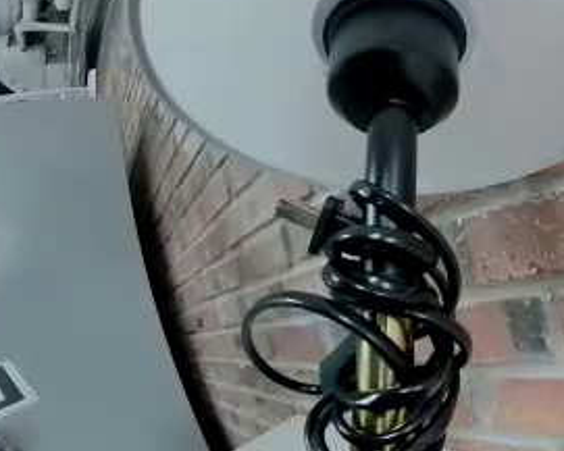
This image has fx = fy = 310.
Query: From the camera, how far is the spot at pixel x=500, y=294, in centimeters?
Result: 16.6
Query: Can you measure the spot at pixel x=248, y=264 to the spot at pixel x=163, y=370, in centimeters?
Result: 41.8
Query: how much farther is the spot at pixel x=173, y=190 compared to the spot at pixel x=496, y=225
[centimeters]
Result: 53.3
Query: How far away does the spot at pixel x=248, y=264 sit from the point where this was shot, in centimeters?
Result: 45.2
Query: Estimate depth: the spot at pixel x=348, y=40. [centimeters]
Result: 11.3
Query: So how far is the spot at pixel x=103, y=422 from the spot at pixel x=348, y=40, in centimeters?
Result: 78.9
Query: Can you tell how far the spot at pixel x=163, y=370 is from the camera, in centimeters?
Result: 67.8
